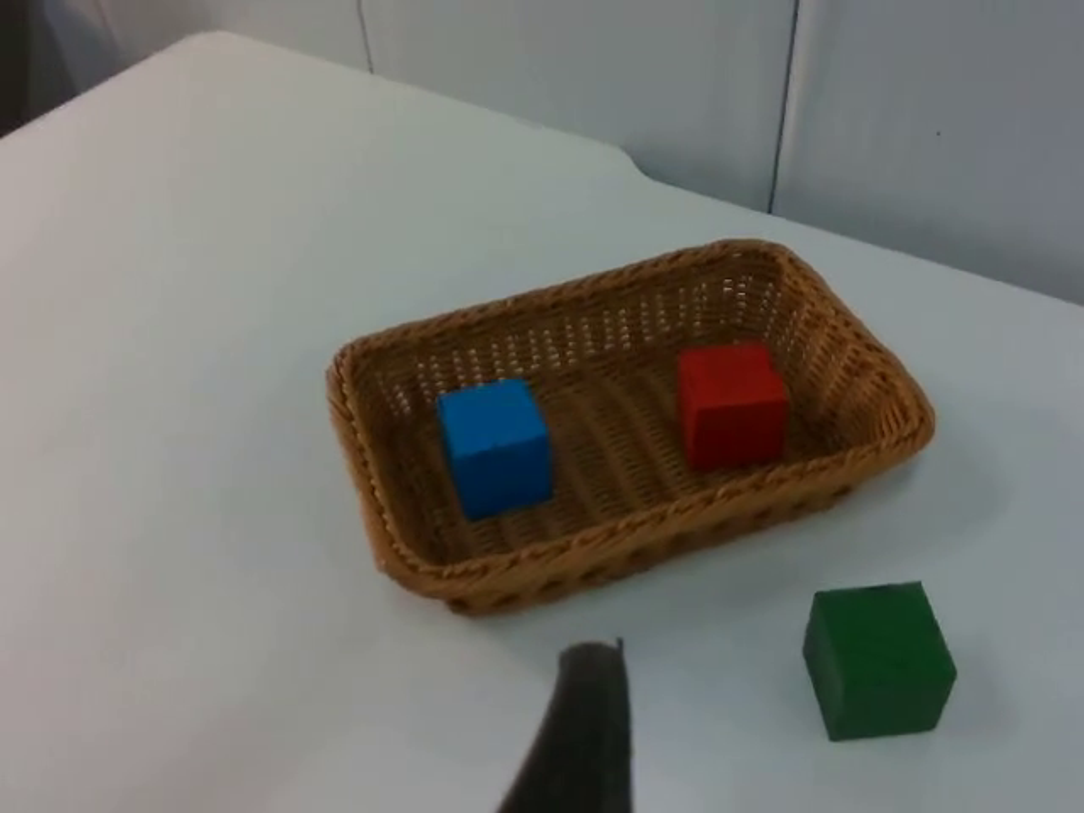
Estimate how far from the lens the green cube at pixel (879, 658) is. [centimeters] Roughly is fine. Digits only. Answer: 44
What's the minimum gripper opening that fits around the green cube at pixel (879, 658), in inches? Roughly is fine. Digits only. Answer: 3
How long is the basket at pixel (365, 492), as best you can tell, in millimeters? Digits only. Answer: 287
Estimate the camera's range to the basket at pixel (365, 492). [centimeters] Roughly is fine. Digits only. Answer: 50
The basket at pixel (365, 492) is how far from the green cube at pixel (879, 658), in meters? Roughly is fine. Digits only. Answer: 0.25
